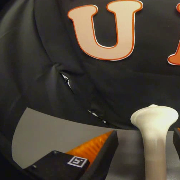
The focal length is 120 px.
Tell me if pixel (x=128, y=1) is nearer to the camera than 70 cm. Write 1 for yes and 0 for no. 1
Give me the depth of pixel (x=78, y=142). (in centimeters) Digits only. 24.2
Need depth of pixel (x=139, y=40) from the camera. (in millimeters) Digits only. 441
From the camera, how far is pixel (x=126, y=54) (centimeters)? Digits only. 52.5
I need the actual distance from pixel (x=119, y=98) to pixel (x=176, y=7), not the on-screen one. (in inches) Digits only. 27.7
